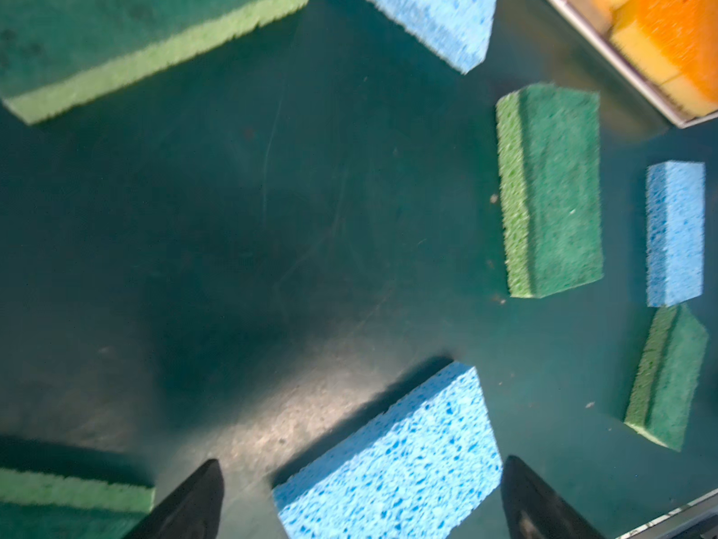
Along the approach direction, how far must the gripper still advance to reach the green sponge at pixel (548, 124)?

Around 0.134 m.

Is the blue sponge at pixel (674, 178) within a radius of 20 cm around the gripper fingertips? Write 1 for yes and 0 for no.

0

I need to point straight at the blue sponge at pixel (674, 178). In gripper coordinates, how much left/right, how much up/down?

0.269 m to the right, 0.049 m up.

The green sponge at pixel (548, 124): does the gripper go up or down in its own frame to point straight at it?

Up.

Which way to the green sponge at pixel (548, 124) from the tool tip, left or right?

Right.

